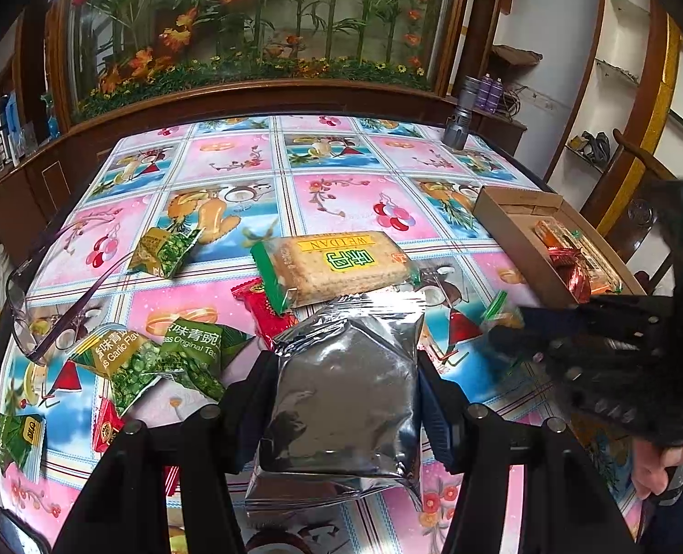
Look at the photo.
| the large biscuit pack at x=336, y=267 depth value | 0.18 metres |
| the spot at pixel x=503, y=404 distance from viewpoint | 0.15 metres |
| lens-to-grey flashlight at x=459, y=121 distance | 0.44 metres |
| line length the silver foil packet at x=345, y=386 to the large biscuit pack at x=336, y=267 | 0.09 metres |
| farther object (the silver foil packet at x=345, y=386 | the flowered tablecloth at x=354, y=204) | the flowered tablecloth |
